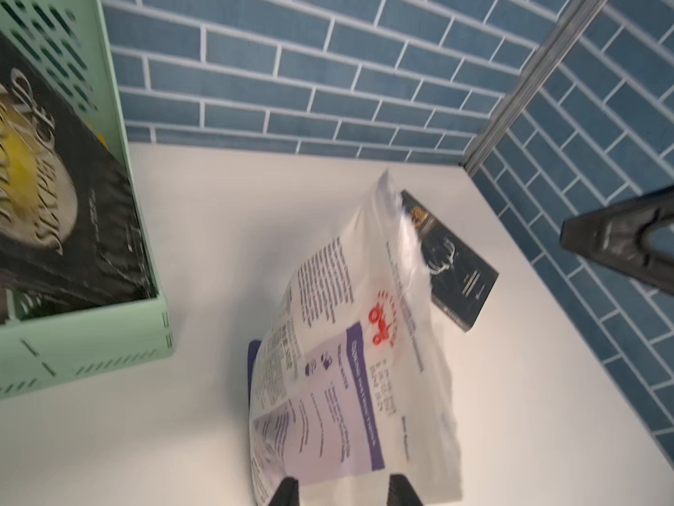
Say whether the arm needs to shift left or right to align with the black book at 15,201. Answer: Left
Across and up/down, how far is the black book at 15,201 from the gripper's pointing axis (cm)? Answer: 19.4 cm left and 5.1 cm up
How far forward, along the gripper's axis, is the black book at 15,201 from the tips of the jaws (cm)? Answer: 13.2 cm
